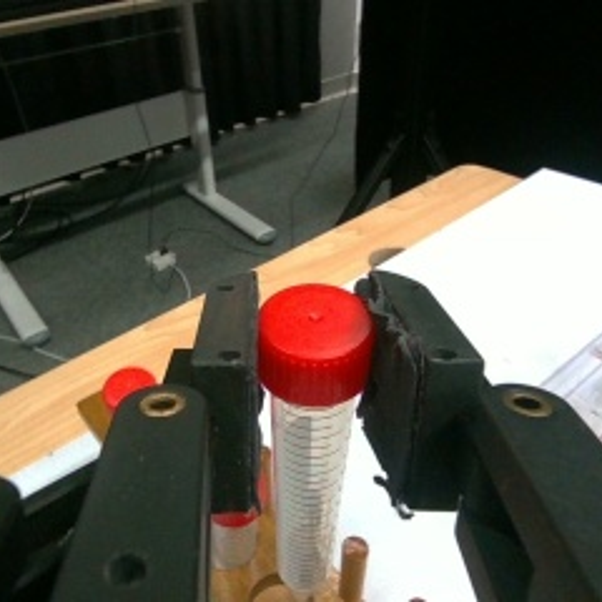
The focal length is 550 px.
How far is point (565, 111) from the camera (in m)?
1.14
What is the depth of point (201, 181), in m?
1.85
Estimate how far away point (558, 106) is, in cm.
115.0
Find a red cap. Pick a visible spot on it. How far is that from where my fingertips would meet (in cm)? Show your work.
Where the fingertips would meet: at (310, 333), depth ≈ 11.2 cm
Red cap: at (314, 319), depth ≈ 9.0 cm
Ahead = object depth - fingertip depth = 9.0 - 11.2 = -2.2 cm
Right of the fingertips ≈ -0.1 cm
Down from the fingertips ≈ -0.3 cm
Distance = sqrt(ahead^2 + right^2 + down^2) = sqrt((-2.2)^2 + (-0.1)^2 + (-0.3)^2) = 2.2 cm
